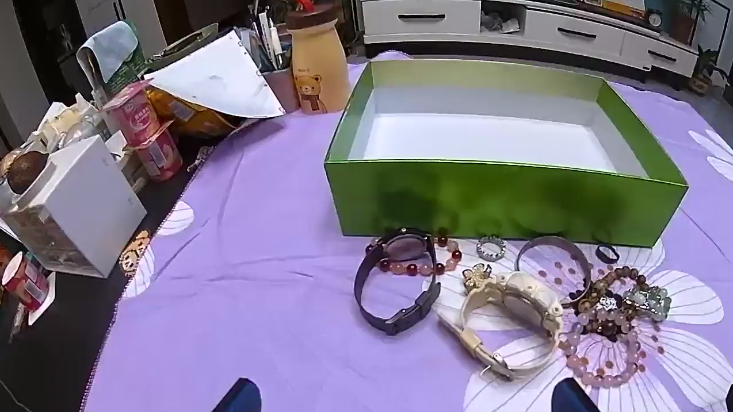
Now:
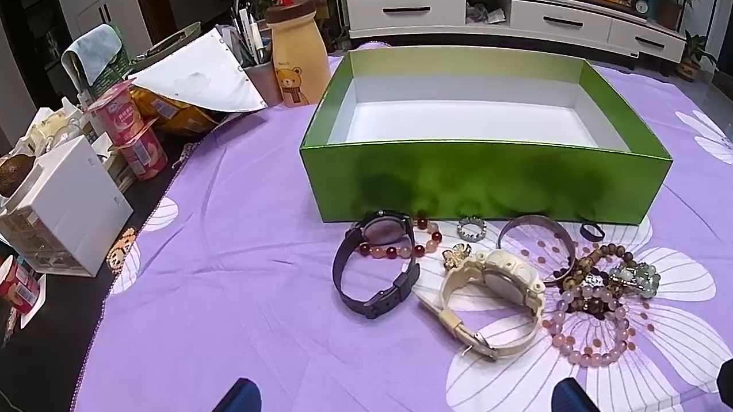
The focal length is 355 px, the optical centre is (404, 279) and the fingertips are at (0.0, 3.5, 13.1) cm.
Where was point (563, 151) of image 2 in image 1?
[582, 175]
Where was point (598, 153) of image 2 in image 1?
[617, 178]
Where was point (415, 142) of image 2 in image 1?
[438, 162]
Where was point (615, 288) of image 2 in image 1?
[628, 311]
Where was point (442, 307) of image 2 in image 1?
[462, 327]
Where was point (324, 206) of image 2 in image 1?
[344, 219]
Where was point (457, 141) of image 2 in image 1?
[478, 162]
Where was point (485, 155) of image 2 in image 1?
[505, 176]
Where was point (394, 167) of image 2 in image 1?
[414, 183]
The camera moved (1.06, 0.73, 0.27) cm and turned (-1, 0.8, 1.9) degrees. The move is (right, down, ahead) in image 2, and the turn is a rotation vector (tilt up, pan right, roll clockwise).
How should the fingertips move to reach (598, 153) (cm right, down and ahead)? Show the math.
Match in image 1: (617, 178)
Lens distortion: too large to triangulate
Depth ≈ 20.4 cm
Right of the camera ≈ 13.2 cm
Down from the camera ≈ -8.6 cm
From the fingertips = (right, down, depth) - fingertips = (13.2, -8.6, 20.4) - (0.0, 3.5, 13.1) = (13.2, -12.1, 7.3) cm
Between the fingers? no
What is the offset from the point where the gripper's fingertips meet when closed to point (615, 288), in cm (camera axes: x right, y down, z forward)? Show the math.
Match in image 1: (628, 311)
Lens distortion: too large to triangulate
Depth ≈ 21.9 cm
Right of the camera ≈ 15.0 cm
Down from the camera ≈ 0.7 cm
From the fingertips = (right, down, depth) - fingertips = (15.0, 0.7, 21.9) - (0.0, 3.5, 13.1) = (15.0, -2.8, 8.8) cm
Between the fingers? no
